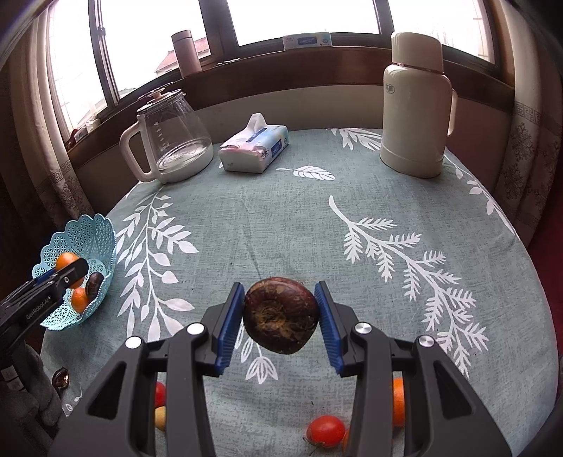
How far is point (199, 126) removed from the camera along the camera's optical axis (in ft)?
1.358

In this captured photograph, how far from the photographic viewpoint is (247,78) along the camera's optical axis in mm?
476

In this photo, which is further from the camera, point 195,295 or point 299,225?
point 299,225

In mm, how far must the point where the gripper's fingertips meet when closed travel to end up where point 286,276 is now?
92

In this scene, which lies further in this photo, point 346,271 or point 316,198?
point 316,198

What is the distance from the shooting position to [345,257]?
222 mm

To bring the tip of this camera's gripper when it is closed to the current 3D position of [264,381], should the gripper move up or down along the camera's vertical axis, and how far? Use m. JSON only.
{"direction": "down", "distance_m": 0.086}

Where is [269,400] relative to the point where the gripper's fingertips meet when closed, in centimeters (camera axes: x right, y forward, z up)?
(-0.9, 0.5, -9.7)

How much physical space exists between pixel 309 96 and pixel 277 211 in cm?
40.5

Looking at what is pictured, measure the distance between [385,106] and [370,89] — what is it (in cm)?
24.8

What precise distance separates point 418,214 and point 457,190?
11.8 centimetres

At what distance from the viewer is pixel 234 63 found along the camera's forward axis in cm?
44.3

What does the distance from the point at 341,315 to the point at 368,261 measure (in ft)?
0.454

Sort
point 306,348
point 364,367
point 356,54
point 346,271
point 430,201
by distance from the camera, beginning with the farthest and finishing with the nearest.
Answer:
point 356,54, point 430,201, point 346,271, point 306,348, point 364,367

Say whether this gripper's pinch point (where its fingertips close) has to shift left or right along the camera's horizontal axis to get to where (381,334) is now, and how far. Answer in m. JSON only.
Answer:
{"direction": "right", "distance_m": 0.039}

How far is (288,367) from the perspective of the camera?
15.3 centimetres

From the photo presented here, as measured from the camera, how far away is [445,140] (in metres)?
0.261

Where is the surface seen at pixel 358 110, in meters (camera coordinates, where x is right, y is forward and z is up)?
(0.217, 0.500, 0.336)

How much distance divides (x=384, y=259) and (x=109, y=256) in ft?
1.292

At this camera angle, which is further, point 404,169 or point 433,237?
point 404,169

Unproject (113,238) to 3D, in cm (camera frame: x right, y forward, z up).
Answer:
(-26.2, 26.8, -1.0)

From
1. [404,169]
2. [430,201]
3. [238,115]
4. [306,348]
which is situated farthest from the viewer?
[238,115]

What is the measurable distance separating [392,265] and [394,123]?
0.237 metres

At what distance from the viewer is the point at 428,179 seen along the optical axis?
0.291 metres

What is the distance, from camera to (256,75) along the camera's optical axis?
46.9cm

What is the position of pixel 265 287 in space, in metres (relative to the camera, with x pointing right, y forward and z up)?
(-0.007, 0.108, -0.028)

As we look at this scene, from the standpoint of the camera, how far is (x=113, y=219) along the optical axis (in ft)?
1.185
